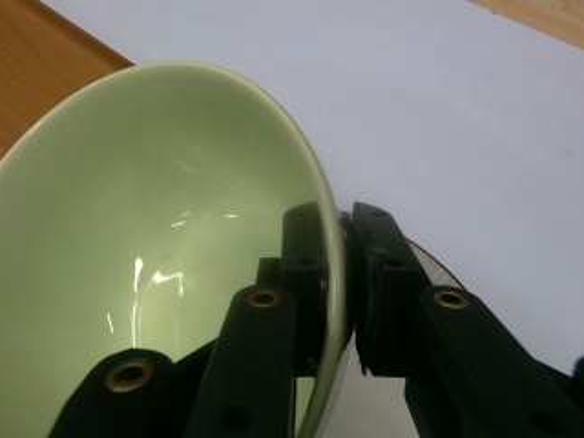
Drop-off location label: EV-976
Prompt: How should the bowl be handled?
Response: Grip the rim firmly but gently.

Prompt: Please report the distance between the lens and point 143,320. Use inches. No need to be exact. Spell it out.
Response: Seven inches

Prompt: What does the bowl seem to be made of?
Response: Glazed ceramic

Prompt: is point 385,340 behind the bowl at 137,265 depth-wise
(yes/no)
Response: No

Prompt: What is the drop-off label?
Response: The drop-off label is EV-976.

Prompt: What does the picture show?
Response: A black robotic gripper is pinching the rim of a glossy light green bowl above a white surface.

